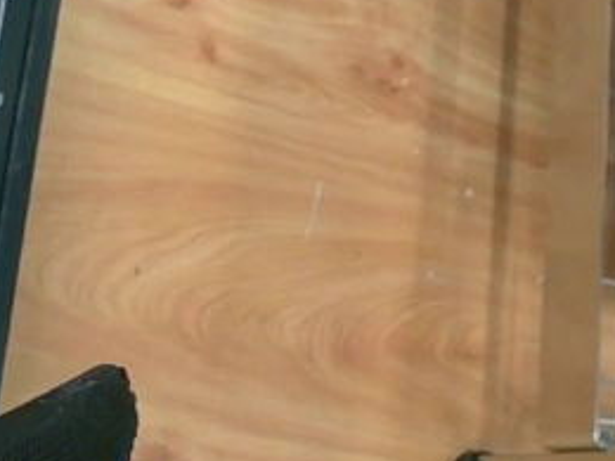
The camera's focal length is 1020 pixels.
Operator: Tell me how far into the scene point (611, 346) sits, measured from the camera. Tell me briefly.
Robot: Roughly 0.420 meters.
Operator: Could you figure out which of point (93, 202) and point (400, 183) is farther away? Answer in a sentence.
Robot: Point (400, 183) is more distant.
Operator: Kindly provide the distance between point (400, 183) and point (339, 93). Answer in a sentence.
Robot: The distance is about 0.041 meters.
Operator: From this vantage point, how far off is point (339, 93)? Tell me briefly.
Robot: Estimated at 0.386 meters.
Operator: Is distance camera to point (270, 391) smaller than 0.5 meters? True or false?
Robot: True.
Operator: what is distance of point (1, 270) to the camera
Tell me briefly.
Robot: Close to 0.296 meters.
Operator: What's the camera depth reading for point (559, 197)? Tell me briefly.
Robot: Depth: 0.358 meters.
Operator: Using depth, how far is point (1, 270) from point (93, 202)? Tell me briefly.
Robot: Approximately 0.047 meters.
